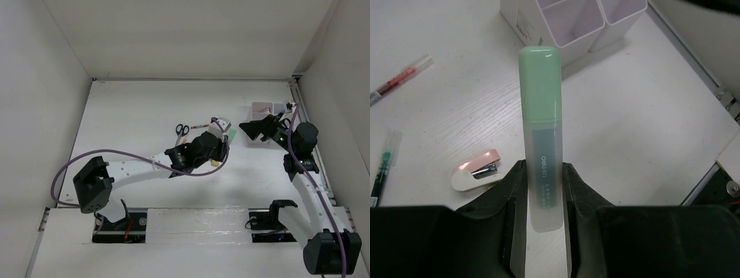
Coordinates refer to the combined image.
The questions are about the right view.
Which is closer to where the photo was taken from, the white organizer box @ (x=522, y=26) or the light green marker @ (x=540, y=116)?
The light green marker is closest.

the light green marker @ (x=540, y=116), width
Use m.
0.022 m, roughly.

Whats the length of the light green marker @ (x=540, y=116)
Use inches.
4.4 in, roughly.

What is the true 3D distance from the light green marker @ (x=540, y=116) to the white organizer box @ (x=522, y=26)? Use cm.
Roughly 26.9 cm.

